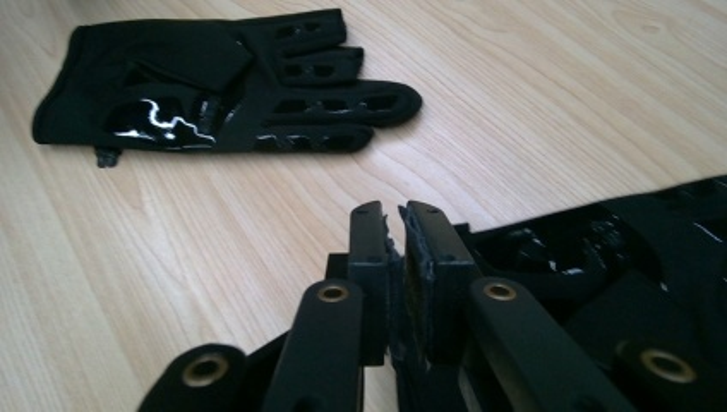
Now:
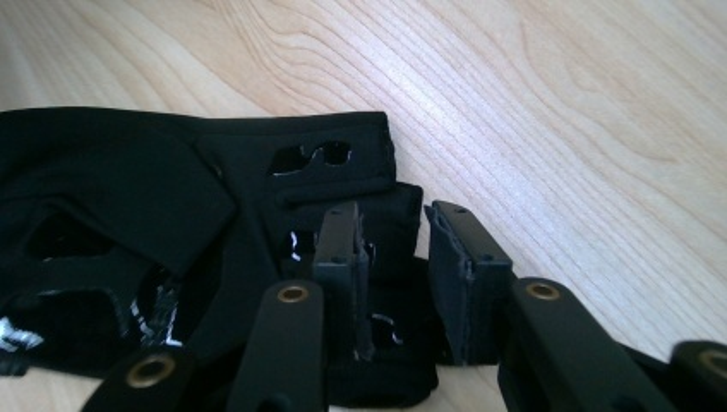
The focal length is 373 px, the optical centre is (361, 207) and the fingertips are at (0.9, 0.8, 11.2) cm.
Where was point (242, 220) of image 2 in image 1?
[258, 62]
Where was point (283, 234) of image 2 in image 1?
[283, 67]
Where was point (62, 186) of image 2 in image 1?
[144, 55]
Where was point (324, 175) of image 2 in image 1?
[306, 38]
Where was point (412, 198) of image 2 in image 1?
[356, 52]
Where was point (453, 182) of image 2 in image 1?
[382, 49]
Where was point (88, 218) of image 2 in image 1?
[161, 71]
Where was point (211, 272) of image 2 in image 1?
[240, 94]
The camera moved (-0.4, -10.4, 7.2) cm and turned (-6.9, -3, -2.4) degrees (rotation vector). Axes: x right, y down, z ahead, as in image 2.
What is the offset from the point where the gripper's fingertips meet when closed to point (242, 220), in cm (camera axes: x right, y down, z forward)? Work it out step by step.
Same point in image 1: (258, 62)
Lens distortion: small
Corrected for the turn = (258, 62) rotated by (6.9, 3, 2.4) degrees = (281, 6)
Parallax in y = 6 − 220 = -214 px
Pixels from centre = 6 − 207 = -201 px
Depth = (focal length × move down − pixels from centre × move ahead) / parallax = (373 × (-10.4) − (-201) × 7.2) / (-214) = (-3879.2 − (-1447.2)) / (-214) = -2432 / (-214) = 11.4 cm
Right of the camera = (x − centre x) × depth / focal length = (242 − 361) × 11.4 / 373 = -3.6 cm
Down from the camera = (y − centre y) × depth / focal length = (220 − 207) × 11.4 / 373 = 0.4 cm
Offset = (right, down, depth) − fingertips = (-3.6, 0.4, 11.4) − (0.9, 0.8, 11.2) = (-4.5, -0.4, 0.2) cm
If I closed now, would that point be between the fingertips? maybe
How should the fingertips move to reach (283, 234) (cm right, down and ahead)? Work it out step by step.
Same point in image 1: (283, 67)
Lens distortion: small
Corrected for the turn = (283, 67) rotated by (6.9, 3, 2.4) degrees = (307, 12)
Parallax in y = 12 − 234 = -222 px
Pixels from centre = 12 − 207 = -195 px
Depth = (focal length × move down − pixels from centre × move ahead) / parallax = (373 × (-10.4) − (-195) × 7.2) / (-222) = (-3879.2 − (-1404)) / (-222) = -2475.2 / (-222) = 11.1 cm
Right of the camera = (x − centre x) × depth / focal length = (283 − 361) × 11.1 / 373 = -2.3 cm
Down from the camera = (y − centre y) × depth / focal length = (234 − 207) × 11.1 / 373 = 0.8 cm
Offset = (right, down, depth) − fingertips = (-2.3, 0.8, 11.1) − (0.9, 0.8, 11.2) = (-3.2, 0.0, -0.1) cm
If I closed now, would that point be between the fingertips? maybe
